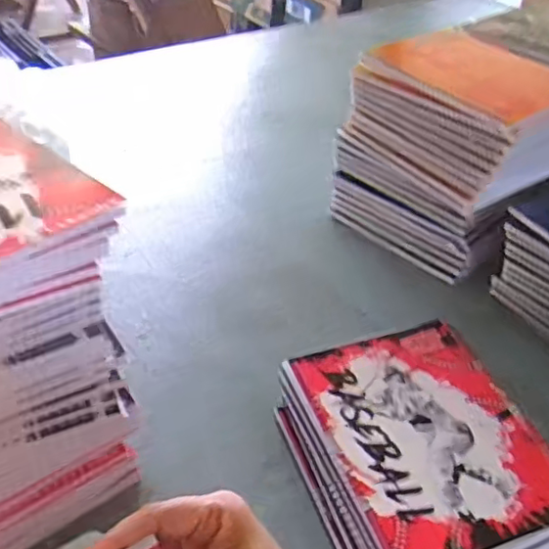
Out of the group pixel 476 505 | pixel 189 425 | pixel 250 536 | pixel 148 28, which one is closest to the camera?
pixel 250 536

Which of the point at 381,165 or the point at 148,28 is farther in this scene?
the point at 148,28

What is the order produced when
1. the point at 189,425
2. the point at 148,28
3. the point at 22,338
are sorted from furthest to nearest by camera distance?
the point at 148,28, the point at 189,425, the point at 22,338

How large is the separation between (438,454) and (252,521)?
192mm

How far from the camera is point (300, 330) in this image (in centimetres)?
64.4

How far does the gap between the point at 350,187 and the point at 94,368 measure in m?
0.500

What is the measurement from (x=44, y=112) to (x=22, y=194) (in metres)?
0.712

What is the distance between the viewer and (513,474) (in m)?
0.439

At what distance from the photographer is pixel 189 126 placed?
104.1 centimetres

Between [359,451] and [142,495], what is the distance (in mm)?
198

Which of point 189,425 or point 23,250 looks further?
point 189,425

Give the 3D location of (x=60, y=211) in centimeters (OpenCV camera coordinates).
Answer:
(-11.5, -3.4, 33.9)

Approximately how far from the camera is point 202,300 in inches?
25.87

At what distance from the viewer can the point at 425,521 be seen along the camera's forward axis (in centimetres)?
41.1

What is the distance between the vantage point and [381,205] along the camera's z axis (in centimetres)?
76.9

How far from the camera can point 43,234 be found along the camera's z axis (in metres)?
0.325

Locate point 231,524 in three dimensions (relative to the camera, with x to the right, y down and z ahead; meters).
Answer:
(-0.020, 0.118, 0.299)

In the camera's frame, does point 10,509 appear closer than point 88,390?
No

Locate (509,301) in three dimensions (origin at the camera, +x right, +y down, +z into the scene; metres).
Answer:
(0.262, 0.031, 0.688)

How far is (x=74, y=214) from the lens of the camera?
338mm

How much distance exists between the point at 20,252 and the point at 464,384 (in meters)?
0.350

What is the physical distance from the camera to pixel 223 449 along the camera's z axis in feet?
1.809

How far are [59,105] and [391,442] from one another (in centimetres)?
81.8
